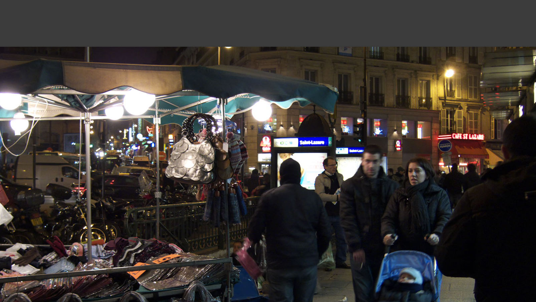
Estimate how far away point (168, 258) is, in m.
5.613
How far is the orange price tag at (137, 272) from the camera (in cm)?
536.3
